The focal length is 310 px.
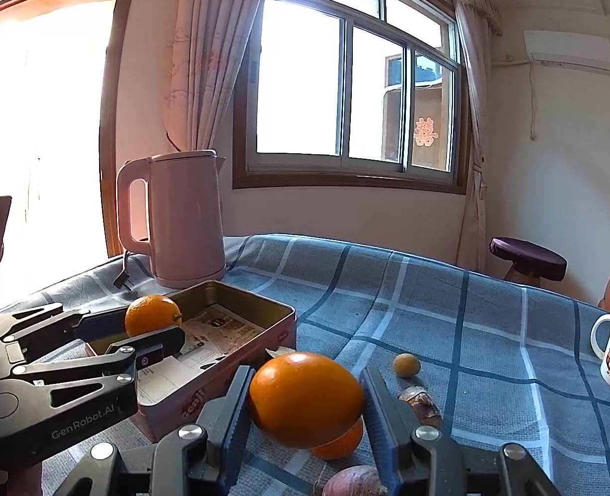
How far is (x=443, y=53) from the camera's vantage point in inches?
69.43

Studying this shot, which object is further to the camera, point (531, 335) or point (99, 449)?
point (531, 335)

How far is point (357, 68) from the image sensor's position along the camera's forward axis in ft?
5.019

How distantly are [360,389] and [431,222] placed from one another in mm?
2142

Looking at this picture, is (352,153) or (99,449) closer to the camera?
(99,449)

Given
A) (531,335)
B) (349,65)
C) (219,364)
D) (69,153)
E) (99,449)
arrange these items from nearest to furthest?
(99,449)
(219,364)
(531,335)
(69,153)
(349,65)

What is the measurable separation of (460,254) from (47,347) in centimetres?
259.3

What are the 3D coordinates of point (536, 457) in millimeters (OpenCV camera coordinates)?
(201, 166, 154)

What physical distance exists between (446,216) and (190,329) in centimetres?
215.9

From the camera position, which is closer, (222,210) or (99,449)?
(99,449)

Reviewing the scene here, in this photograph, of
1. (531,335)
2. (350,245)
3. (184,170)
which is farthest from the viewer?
(350,245)

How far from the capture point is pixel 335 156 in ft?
5.114

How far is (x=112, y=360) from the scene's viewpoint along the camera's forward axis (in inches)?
4.65

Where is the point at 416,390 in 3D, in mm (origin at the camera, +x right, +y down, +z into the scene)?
(93, 114, 218)

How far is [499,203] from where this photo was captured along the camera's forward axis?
218.4 cm

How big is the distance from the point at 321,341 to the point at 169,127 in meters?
1.038

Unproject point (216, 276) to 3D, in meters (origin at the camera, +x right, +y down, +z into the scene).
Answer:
(-0.157, 0.047, 0.523)

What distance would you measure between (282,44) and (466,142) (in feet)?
5.184

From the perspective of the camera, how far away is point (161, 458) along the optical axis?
0.055 meters

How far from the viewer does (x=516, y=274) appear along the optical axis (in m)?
1.703

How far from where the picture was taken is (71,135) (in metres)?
0.872

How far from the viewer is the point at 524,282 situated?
5.467 feet

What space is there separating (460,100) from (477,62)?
0.375 metres
